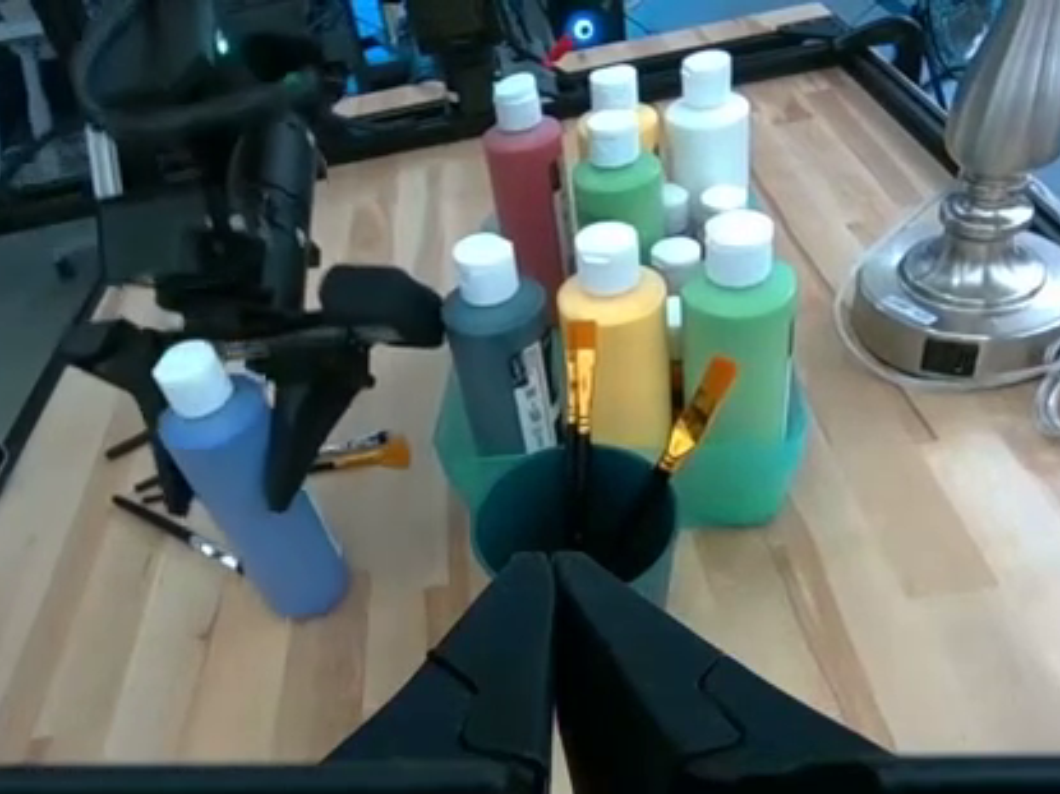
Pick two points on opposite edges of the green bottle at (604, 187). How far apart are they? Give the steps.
Real size ≈ 4.9 cm
Opposite edges: (573, 189), (662, 184)
Apparent size = √((662 - 573)² + (189 - 184)²) = 89 px
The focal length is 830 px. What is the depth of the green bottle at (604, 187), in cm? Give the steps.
Depth = focal length × real size / apparent size = 830 × 4.9 / 89 = 45.7 cm
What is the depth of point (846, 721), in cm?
35.4
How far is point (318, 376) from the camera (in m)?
0.377
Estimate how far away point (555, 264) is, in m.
0.556
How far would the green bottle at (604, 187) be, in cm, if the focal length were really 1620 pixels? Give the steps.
Depth = focal length × real size / apparent size = 1620 × 4.9 / 89 = 89.2 cm
